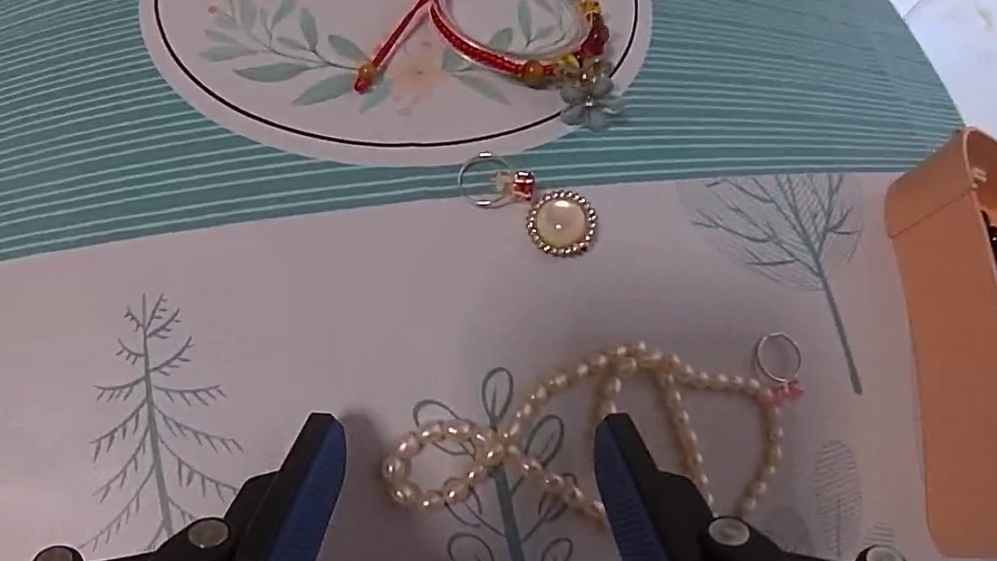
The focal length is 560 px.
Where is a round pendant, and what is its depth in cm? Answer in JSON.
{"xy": [564, 220], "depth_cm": 15.7}
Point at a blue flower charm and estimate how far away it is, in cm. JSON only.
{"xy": [589, 97], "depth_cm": 16.9}
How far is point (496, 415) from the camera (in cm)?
13.7
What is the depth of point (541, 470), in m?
0.13
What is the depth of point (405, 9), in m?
0.18
